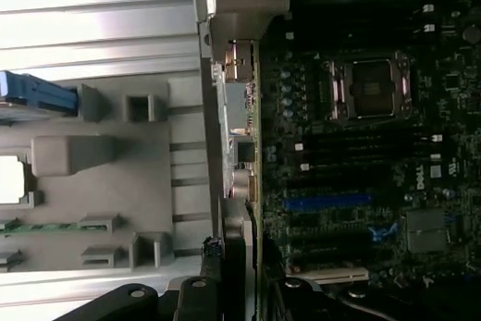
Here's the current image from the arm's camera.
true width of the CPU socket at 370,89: 0.09 metres
